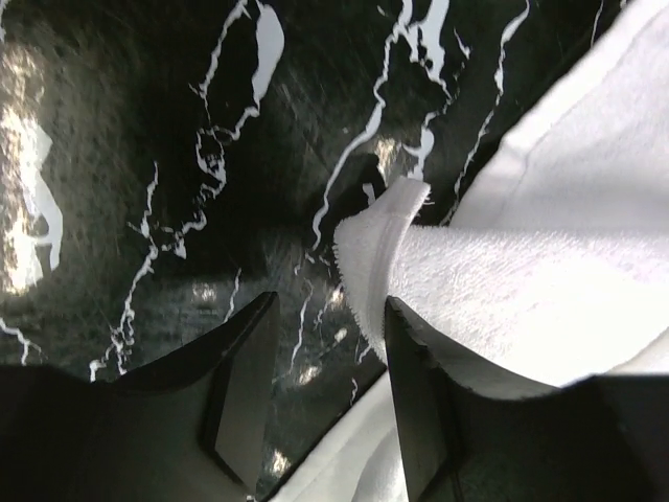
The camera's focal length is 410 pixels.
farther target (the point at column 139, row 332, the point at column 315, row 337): The point at column 315, row 337.
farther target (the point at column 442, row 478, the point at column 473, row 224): The point at column 473, row 224.
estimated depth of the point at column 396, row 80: 14.3 cm.
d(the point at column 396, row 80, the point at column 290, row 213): 6.1 cm.
